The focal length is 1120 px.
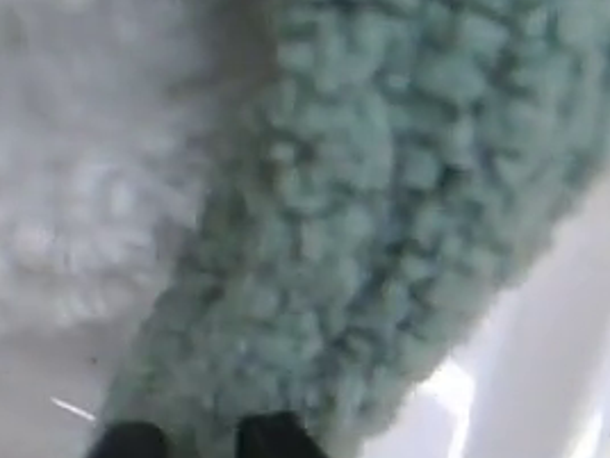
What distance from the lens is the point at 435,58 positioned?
91mm

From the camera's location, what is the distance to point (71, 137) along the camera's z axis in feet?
0.324

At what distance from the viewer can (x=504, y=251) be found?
101 millimetres

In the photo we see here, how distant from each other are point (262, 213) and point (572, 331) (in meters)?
0.118

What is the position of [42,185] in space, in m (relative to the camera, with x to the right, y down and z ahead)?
(-0.024, -0.004, 0.100)

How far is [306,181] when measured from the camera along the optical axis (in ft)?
0.311

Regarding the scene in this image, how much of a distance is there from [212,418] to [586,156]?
0.043m

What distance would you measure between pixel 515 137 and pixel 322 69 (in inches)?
0.66

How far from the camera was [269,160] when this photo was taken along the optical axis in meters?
0.095

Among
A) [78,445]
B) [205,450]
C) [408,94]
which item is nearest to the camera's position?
[408,94]

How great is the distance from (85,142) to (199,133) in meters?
0.010

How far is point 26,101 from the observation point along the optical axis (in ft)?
0.315

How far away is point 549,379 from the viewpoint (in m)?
0.200

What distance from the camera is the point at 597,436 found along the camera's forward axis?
0.201m

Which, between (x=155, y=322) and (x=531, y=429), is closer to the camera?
(x=155, y=322)

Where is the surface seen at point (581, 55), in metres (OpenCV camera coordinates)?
(0.021, -0.013, 0.091)

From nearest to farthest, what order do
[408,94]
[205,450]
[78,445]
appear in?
[408,94], [205,450], [78,445]

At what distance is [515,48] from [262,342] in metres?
0.035

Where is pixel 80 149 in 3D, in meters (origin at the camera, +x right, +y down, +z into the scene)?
(-0.020, -0.007, 0.100)

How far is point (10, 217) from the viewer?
0.332 ft

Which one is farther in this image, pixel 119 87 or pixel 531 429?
pixel 531 429
